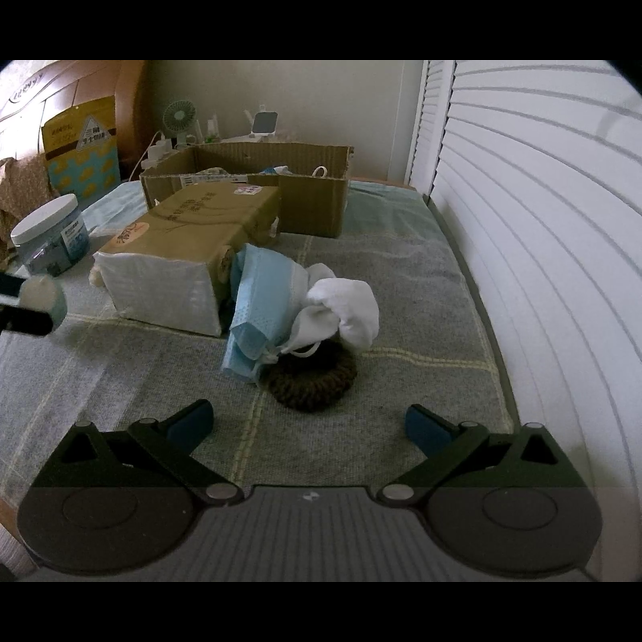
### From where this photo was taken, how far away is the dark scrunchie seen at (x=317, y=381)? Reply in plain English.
The dark scrunchie seen at (x=317, y=381) has a depth from the camera of 151 mm.

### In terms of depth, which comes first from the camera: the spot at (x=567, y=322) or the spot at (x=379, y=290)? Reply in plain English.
Of the spot at (x=567, y=322) and the spot at (x=379, y=290), the camera is closer to the spot at (x=567, y=322).

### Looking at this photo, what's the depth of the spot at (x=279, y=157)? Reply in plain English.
The spot at (x=279, y=157) has a depth from the camera of 341 mm.

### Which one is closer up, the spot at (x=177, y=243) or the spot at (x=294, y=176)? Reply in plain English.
When the spot at (x=177, y=243) and the spot at (x=294, y=176) are compared by distance to the camera, the closer is the spot at (x=177, y=243).

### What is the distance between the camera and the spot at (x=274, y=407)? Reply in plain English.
The spot at (x=274, y=407) is at a depth of 156 mm.

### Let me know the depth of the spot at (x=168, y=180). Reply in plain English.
The distance between the lens and the spot at (x=168, y=180) is 255 mm.

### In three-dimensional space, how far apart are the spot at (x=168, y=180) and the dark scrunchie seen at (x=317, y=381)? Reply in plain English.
Between the spot at (x=168, y=180) and the dark scrunchie seen at (x=317, y=381), the distance is 259 mm.

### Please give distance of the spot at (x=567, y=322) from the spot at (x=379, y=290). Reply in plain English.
The vector from the spot at (x=567, y=322) to the spot at (x=379, y=290) has a length of 137 mm.

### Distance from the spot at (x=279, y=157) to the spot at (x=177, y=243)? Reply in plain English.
A string stretched from the spot at (x=177, y=243) to the spot at (x=279, y=157) would measure 258 mm.

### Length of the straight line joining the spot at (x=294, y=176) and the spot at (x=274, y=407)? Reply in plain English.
Taking depth into account, the spot at (x=294, y=176) and the spot at (x=274, y=407) are 196 mm apart.

